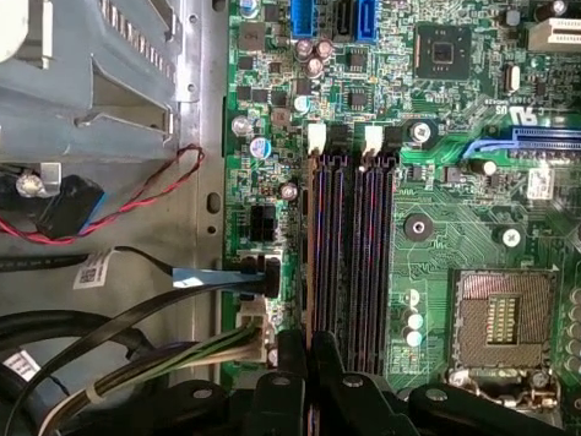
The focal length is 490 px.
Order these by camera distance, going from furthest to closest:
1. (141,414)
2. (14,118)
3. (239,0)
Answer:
(239,0) > (141,414) > (14,118)

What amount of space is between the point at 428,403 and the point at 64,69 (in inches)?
3.81

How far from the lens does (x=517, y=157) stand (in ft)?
0.666

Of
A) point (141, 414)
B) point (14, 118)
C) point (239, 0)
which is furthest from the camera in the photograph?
point (239, 0)

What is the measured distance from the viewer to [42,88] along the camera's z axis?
0.068 m

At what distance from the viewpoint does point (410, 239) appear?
8.04 inches

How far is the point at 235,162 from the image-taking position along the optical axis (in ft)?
0.643

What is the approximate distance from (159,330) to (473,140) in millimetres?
156

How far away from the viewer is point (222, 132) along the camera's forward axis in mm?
201

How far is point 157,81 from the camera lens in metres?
0.153

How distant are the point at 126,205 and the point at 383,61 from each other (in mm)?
120

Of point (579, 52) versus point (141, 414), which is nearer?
point (141, 414)

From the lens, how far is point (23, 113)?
6.8 cm

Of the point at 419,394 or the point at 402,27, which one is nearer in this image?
the point at 419,394

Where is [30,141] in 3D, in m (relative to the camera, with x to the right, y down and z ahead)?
(-0.040, -0.012, 0.072)

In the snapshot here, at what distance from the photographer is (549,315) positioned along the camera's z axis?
0.210 metres

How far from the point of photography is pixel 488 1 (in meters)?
0.195

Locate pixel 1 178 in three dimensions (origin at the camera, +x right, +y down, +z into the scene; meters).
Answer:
(-0.078, -0.011, 0.127)

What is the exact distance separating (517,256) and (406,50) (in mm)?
99

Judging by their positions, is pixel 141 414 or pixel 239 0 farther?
pixel 239 0

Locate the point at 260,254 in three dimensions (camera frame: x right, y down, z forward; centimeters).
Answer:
(-1.2, 1.5, 19.7)

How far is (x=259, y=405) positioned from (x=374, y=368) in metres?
0.112

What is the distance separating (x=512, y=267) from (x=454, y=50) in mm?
94
